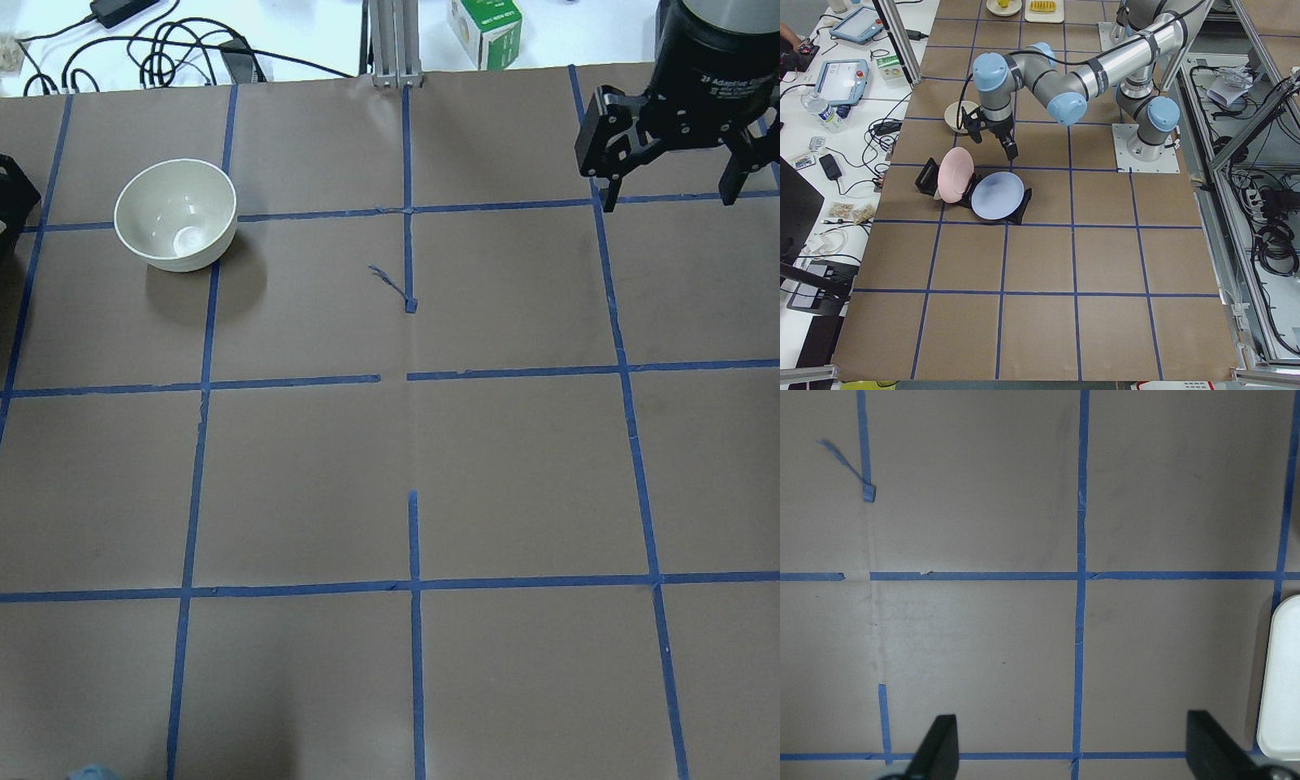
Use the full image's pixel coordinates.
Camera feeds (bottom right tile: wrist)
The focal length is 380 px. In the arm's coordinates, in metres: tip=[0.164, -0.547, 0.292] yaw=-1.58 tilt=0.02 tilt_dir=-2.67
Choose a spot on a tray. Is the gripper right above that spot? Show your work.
Tray: pixel (1282, 683)
Going straight down, the gripper lands at: (1049, 601)
Gap right in the picture ≈ 0.294 m
Gap up in the picture ≈ -0.115 m
Picture right, in the arm's axes = (cos(yaw), sin(yaw)) = (cos(-1.58), sin(-1.58)) = (-0.009, -1.000)
Picture up, in the arm's axes = (-sin(yaw), cos(yaw)) = (1.000, -0.009)
Move = gap right × picture right + gap up × picture up = 0.294 × (-0.009, -1.000) + (-0.115) × (1.000, -0.009) = (-0.118, -0.293) m
Target = tip + move = (0.164, -0.547) + (-0.118, -0.293) = (0.046, -0.840) m
Length of the move = √((-0.118)² + (-0.293)²) = 0.316 m
Lined up (within 0.02 m)? 0.316 ≥ 0.02, so no
